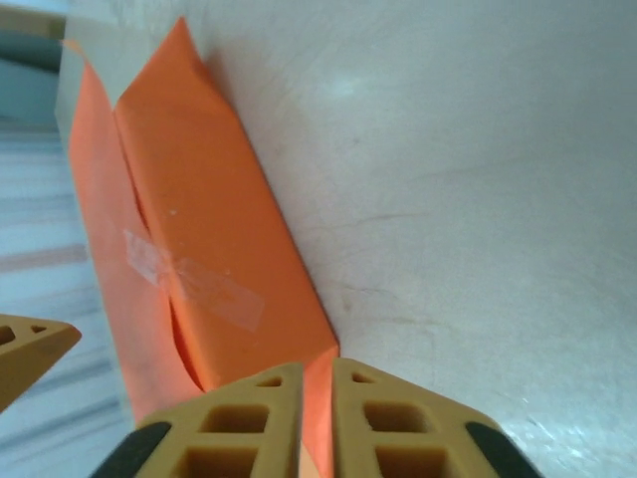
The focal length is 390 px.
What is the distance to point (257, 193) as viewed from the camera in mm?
214

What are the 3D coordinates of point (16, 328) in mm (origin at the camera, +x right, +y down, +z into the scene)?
(-144, 44, 186)

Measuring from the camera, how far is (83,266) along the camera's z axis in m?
0.756

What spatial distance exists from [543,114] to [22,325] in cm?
23.5

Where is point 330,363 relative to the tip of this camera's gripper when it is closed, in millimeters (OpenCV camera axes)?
(7, 31, 105)

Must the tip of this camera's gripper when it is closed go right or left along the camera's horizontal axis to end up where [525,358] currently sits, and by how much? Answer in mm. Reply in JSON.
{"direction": "right", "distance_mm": 68}

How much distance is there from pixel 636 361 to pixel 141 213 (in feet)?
0.629

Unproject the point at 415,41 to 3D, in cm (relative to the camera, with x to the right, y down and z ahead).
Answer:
(3.6, -7.1, 14.1)

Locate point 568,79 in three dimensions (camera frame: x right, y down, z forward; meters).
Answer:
(0.070, -0.043, 0.107)

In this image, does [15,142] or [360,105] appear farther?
[15,142]

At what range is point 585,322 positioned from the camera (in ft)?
0.369

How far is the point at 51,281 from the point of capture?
2.362 ft

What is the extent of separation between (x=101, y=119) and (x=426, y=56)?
175 mm

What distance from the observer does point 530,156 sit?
117 mm

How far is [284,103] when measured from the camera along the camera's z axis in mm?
205

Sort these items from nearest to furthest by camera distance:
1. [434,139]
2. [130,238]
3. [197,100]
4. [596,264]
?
[596,264] → [434,139] → [130,238] → [197,100]

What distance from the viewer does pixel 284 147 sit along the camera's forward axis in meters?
0.211

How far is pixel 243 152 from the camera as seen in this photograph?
0.222 meters

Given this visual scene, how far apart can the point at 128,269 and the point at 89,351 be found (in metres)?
0.638

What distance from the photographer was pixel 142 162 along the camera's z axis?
186 millimetres

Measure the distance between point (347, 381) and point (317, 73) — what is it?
14.9cm

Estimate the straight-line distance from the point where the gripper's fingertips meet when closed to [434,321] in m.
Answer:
0.075

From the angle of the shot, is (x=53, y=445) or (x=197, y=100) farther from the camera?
(x=53, y=445)

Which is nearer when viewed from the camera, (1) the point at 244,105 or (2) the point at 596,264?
(2) the point at 596,264

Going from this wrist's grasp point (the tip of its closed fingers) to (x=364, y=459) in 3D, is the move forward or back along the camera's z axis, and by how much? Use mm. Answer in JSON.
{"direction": "back", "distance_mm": 39}

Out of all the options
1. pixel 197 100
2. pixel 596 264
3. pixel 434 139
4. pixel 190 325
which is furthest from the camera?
pixel 197 100

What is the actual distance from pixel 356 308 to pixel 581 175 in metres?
0.108
